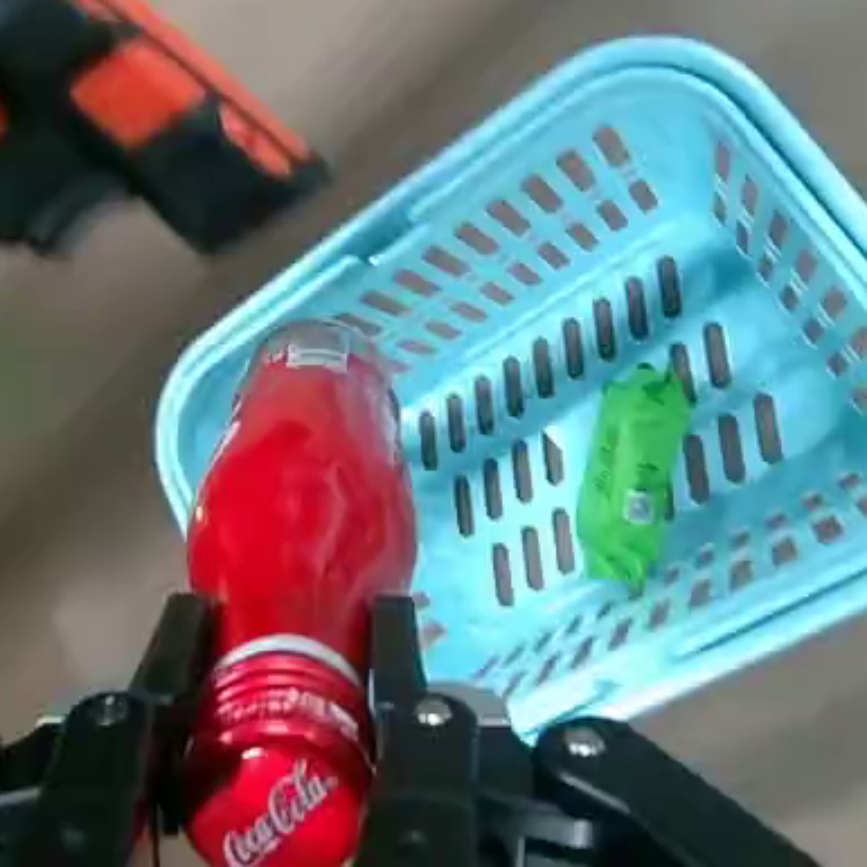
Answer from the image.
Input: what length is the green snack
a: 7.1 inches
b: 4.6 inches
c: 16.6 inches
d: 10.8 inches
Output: b
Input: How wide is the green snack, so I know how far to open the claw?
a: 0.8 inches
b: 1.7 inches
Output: b
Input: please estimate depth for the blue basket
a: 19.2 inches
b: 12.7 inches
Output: a
